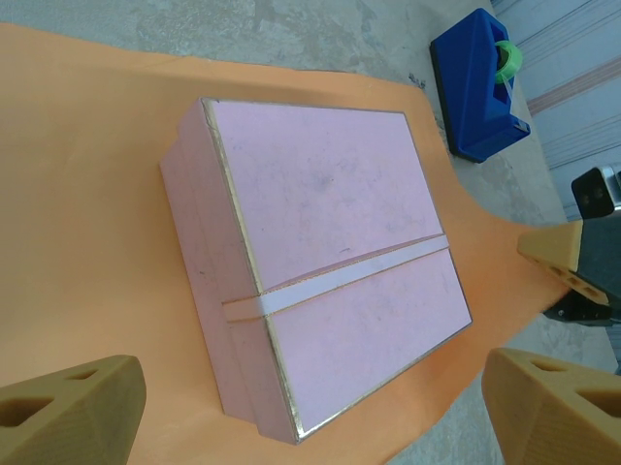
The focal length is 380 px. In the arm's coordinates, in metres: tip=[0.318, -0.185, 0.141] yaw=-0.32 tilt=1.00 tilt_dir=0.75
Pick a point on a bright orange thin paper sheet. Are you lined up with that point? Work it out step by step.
Bright orange thin paper sheet: pixel (95, 288)
Spot straight below the gripper: (157, 371)
Offset right in the image ~ -0.035 m
Offset up in the image ~ 0.037 m
Image right, in the arm's axes = (cos(yaw), sin(yaw)) = (cos(-0.32), sin(-0.32)) = (0.949, -0.315)
Image up, in the arm's axes = (-sin(yaw), cos(yaw)) = (0.315, 0.949)
Move = offset right * image right + offset up * image up = -0.035 * (0.949, -0.315) + 0.037 * (0.315, 0.949) = (-0.022, 0.046) m
Goal = tip + move = (0.318, -0.185) + (-0.022, 0.046) = (0.296, -0.139) m
Length of the move = sqrt((-0.022)**2 + 0.046**2) = 0.051 m
Lined up (within 0.02 m)? 0.051 >= 0.02, so no
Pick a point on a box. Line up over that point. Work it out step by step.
Box: pixel (303, 205)
Spot straight below the gripper: (157, 371)
Offset right in the image ~ 0.036 m
Offset up in the image ~ 0.074 m
Image right, in the arm's axes = (cos(yaw), sin(yaw)) = (cos(-0.32), sin(-0.32)) = (0.949, -0.315)
Image up, in the arm's axes = (-sin(yaw), cos(yaw)) = (0.315, 0.949)
Move = offset right * image right + offset up * image up = 0.036 * (0.949, -0.315) + 0.074 * (0.315, 0.949) = (0.057, 0.059) m
Goal = tip + move = (0.318, -0.185) + (0.057, 0.059) = (0.375, -0.126) m
Length of the move = sqrt(0.057**2 + 0.059**2) = 0.082 m
Already lined up (within 0.02 m)? 0.082 >= 0.02, so no
